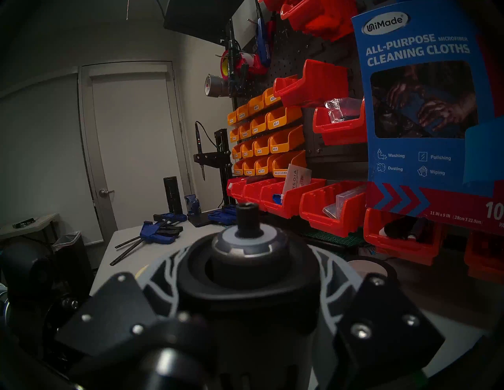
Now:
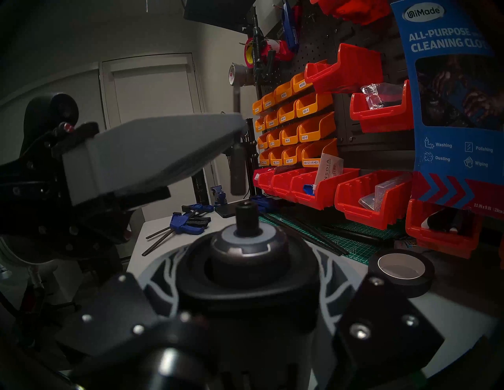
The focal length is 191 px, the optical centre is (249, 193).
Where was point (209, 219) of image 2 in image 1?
[181, 228]
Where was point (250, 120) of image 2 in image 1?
[225, 130]
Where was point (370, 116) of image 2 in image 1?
[330, 129]
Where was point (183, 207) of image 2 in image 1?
[155, 216]
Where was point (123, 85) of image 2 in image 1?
[100, 90]
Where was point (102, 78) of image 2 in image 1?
[80, 83]
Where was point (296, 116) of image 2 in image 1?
[267, 128]
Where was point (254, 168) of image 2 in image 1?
[227, 177]
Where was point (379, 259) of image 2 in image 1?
hidden
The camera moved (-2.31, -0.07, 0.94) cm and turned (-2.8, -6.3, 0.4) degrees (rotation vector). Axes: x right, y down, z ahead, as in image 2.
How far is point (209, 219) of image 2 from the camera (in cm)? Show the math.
Same point in image 1: (181, 228)
Lens distortion: small
Without the rotation = (181, 228) rotated by (2.8, 6.3, -0.4) degrees = (204, 218)
Disparity in x = 204 - 209 = -5 px, too small to triangulate
Depth by eye ≈ 71.8 cm
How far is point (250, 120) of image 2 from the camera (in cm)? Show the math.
Same point in image 1: (225, 130)
Lens distortion: small
Without the rotation = (225, 130) rotated by (2.8, 6.3, -0.4) degrees = (245, 120)
Disparity in x = 245 - 250 = -5 px, too small to triangulate
Depth by eye ≈ 76.8 cm
